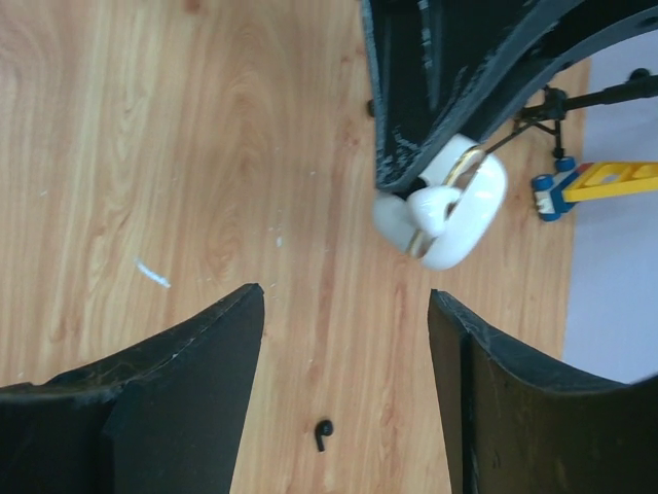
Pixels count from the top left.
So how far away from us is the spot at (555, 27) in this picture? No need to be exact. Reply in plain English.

The estimated depth of the spot at (555, 27) from the camera is 16 centimeters.

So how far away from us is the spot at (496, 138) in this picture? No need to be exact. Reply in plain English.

The estimated depth of the spot at (496, 138) from the camera is 54 centimeters.

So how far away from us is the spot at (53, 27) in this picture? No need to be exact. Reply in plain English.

The estimated depth of the spot at (53, 27) from the camera is 30 centimeters.

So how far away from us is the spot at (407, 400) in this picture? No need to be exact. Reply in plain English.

The estimated depth of the spot at (407, 400) from the camera is 48 centimeters.

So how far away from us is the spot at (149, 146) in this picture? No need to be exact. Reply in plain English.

The estimated depth of the spot at (149, 146) from the camera is 33 centimeters.

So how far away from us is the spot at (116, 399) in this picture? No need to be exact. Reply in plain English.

The estimated depth of the spot at (116, 399) from the camera is 6 centimeters.

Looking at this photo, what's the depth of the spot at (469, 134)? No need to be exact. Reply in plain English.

The range from the camera to the spot at (469, 134) is 18 centimeters.

